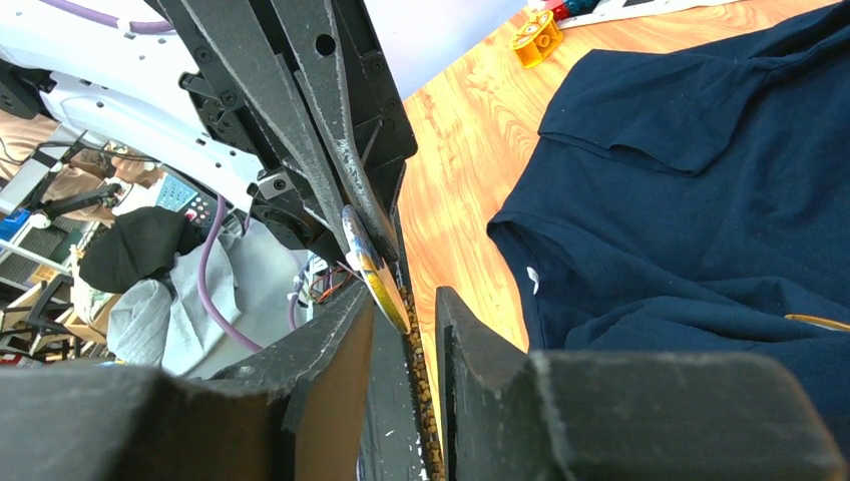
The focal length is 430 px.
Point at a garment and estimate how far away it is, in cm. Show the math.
Pixel: (131, 255)
Edges: (94, 287), (178, 213)
Apparent size = √((178 − 94)² + (287 − 213)²) = 112 px
True size ≈ 19.1 cm
Depth = focal length × true size / apparent size = 430 × 19.1 / 112 = 73.3 cm
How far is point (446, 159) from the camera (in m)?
0.535
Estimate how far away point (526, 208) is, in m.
0.386
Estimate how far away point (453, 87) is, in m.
0.623
